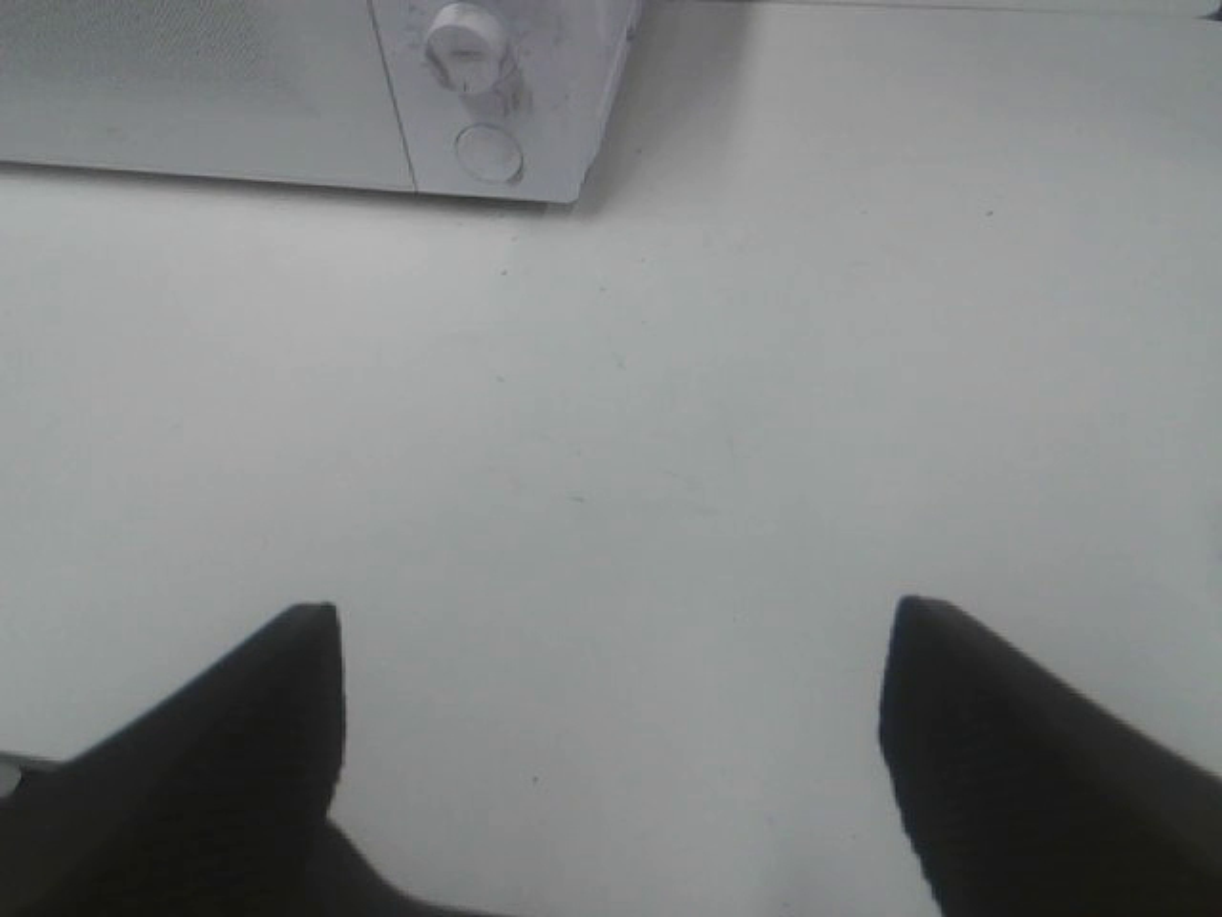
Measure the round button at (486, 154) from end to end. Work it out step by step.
Physical size ≈ 3.5 cm
Opposite edges: (455, 154), (520, 154)
Size in pixels = 520 - 455 = 65 px
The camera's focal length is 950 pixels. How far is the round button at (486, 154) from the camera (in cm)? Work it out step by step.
Distance from the camera = focal length * physical size / size in pixels = 950 * 3.5 / 65 = 51.2 cm
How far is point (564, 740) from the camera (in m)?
0.345
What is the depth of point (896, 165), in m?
0.546
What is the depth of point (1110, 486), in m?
0.401
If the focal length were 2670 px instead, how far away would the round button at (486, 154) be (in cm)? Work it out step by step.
Distance from the camera = focal length * physical size / size in pixels = 2670 * 3.5 / 65 = 143.8 cm
